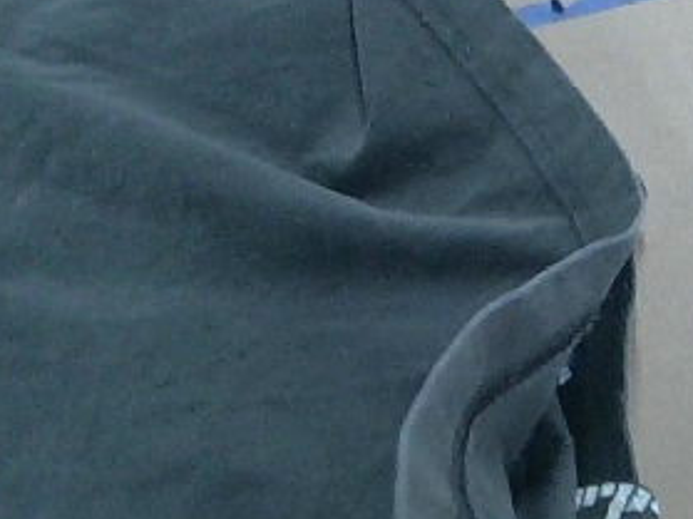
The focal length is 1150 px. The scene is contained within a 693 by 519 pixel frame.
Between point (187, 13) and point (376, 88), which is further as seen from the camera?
point (187, 13)

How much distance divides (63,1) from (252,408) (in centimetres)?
19.6

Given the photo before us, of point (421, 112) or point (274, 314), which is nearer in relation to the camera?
point (274, 314)

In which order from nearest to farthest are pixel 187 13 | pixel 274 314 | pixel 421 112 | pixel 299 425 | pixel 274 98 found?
pixel 299 425
pixel 274 314
pixel 421 112
pixel 274 98
pixel 187 13

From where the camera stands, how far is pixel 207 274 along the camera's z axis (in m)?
0.35

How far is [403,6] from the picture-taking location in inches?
15.11

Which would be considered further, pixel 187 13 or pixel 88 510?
pixel 187 13

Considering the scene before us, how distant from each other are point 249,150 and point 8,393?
10.6 centimetres

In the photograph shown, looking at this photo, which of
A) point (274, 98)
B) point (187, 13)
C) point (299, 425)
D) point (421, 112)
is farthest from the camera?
point (187, 13)

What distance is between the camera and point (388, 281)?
13.04 inches

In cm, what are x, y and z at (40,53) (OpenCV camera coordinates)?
(-10.9, -7.4, 43.0)

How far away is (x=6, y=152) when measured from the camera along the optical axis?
1.344 ft

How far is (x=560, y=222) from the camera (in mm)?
324

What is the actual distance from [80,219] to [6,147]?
4.8 cm

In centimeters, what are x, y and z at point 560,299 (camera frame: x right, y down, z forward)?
(5.4, 1.0, 28.9)

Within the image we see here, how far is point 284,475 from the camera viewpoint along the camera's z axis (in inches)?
12.17

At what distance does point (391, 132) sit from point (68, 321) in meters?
0.12

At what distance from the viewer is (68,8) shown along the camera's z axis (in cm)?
43.6

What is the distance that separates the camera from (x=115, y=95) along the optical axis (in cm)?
40.8

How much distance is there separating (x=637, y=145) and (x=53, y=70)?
211 mm

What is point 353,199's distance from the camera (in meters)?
0.35

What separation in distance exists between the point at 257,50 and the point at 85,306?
105 millimetres

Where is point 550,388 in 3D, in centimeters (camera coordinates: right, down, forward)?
(5.1, 3.3, 28.5)
